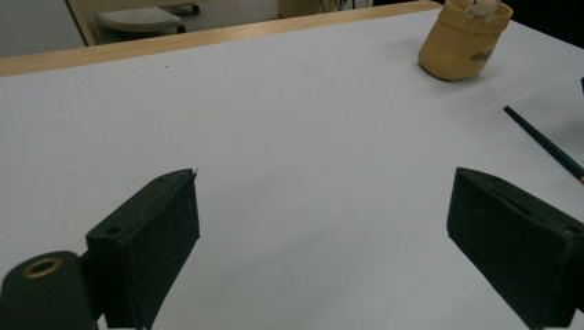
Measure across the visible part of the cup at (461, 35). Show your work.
Actual size ~ 7.3 cm
Endpoints: (435, 22), (492, 51)
Apparent size = sqrt((492 - 435)**2 + (51 - 22)**2) = 64 px
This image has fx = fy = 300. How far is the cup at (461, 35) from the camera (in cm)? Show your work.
Distance from the camera = focal length * actual size / apparent size = 300 * 7.3 / 64 = 34.2 cm
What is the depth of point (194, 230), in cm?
9.3
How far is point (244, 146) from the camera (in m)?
0.26
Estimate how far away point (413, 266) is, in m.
0.19
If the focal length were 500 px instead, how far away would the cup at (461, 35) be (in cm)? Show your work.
Distance from the camera = focal length * actual size / apparent size = 500 * 7.3 / 64 = 57.0 cm
